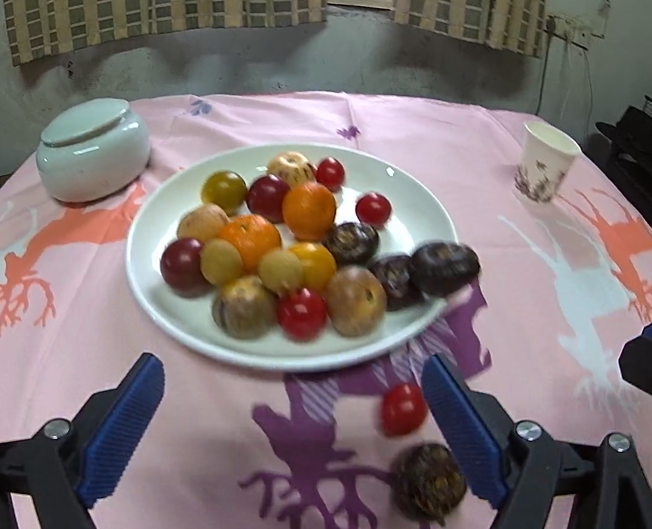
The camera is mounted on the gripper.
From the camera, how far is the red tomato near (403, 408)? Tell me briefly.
The camera is 17.7 cm from the red tomato near (403, 408).

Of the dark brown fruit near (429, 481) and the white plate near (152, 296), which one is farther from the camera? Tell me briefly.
I think the white plate.

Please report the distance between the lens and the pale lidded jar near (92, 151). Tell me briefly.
The pale lidded jar near (92, 151) sits about 28.8 cm away.

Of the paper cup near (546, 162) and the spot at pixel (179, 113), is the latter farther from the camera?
yes

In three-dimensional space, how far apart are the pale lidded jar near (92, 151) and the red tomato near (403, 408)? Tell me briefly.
Close to 35.0 cm.

